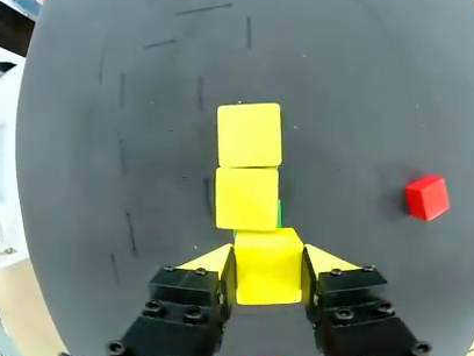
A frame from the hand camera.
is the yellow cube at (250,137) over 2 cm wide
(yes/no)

yes

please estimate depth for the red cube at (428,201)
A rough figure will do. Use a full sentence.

The picture puts the red cube at (428,201) at a depth of 17 cm.

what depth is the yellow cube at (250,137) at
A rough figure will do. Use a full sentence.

The camera's distance to the yellow cube at (250,137) comes out to 12 cm.

